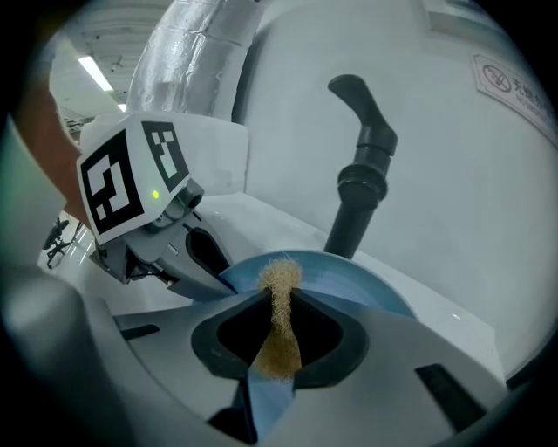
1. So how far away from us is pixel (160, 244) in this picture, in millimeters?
80
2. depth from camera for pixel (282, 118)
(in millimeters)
303
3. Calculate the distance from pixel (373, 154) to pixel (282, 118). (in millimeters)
312
